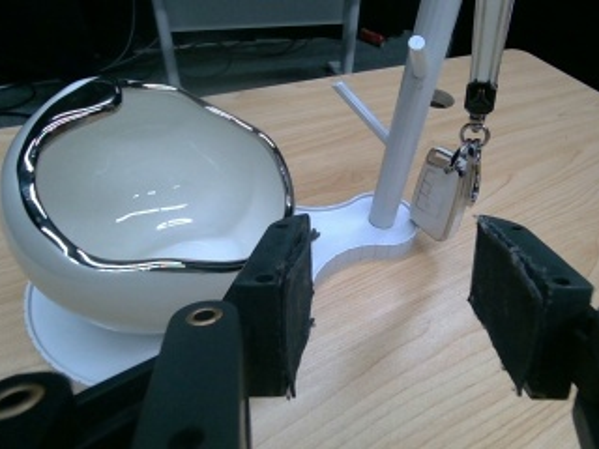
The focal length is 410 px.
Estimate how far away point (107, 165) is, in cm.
23.0
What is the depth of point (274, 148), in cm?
24.0
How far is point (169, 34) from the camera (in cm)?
140.5
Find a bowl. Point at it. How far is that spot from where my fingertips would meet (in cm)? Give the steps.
Where the fingertips would meet: at (388, 251), depth ≈ 11.4 cm
Bowl: at (148, 189), depth ≈ 24.8 cm
Forward = object depth - fingertip depth = 24.8 - 11.4 = 13.4 cm
Right of the fingertips ≈ -13.5 cm
Down from the fingertips ≈ -2.9 cm
Total distance = sqrt(forward^2 + right^2 + down^2) = sqrt(13.4^2 + (-13.5)^2 + (-2.9)^2) = 19.2 cm
